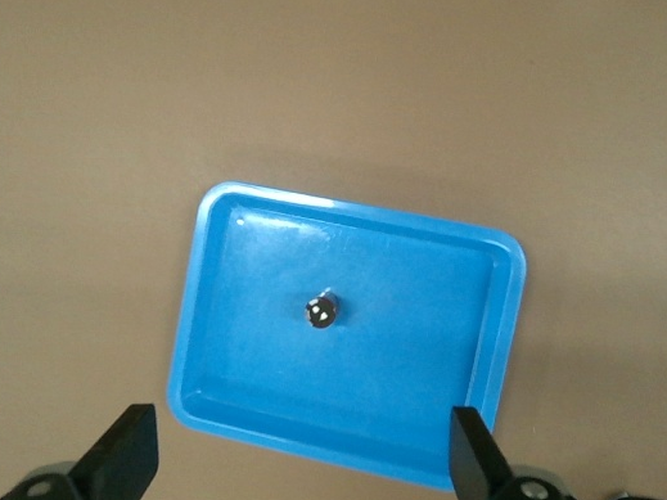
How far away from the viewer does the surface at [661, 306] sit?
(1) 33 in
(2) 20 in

2

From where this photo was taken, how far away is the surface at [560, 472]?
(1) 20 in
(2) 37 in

1

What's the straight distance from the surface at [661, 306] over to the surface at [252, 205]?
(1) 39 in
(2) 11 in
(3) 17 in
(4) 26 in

3

